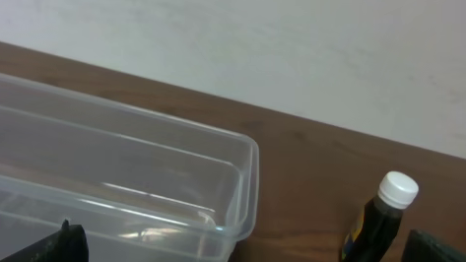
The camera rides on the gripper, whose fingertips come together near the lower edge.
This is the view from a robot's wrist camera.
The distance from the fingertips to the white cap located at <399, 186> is 228 mm.
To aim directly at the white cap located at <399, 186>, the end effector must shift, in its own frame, down.
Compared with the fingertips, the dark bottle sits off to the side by 118 mm to the right.
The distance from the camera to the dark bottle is 295 mm.
